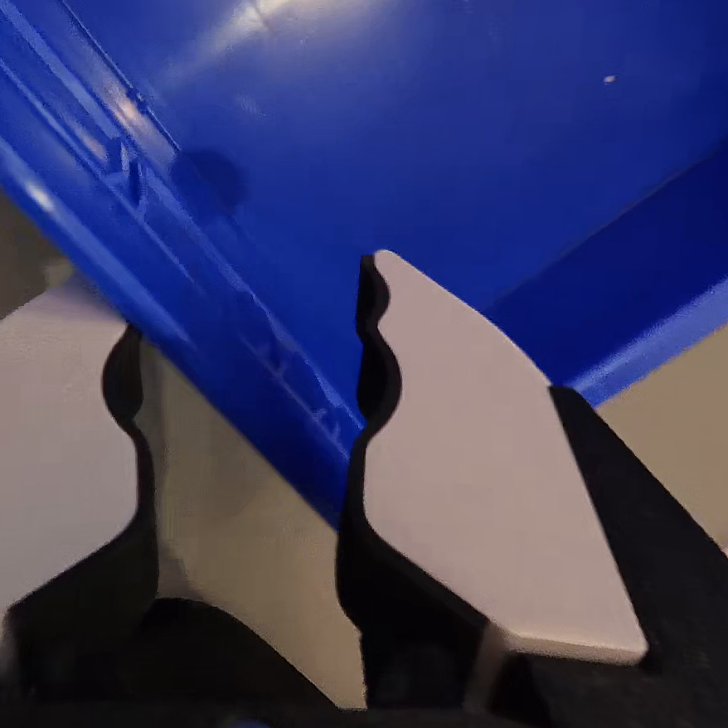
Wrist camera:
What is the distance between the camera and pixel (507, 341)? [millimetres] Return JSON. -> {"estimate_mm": 107}
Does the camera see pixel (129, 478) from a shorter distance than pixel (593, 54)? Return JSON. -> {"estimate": true}
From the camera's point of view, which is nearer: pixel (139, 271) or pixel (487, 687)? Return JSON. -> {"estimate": "pixel (487, 687)"}
